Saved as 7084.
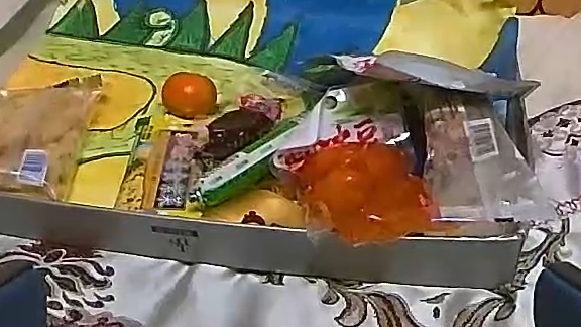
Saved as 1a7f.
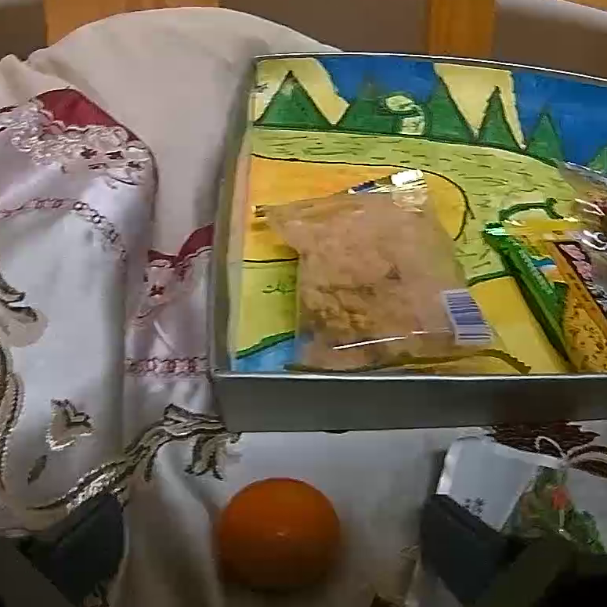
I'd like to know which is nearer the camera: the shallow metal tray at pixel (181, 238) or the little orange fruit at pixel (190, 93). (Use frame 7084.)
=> shallow metal tray
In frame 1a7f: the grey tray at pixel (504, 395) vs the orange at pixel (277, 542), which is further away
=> grey tray
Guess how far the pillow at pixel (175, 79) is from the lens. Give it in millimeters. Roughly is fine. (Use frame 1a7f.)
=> 299
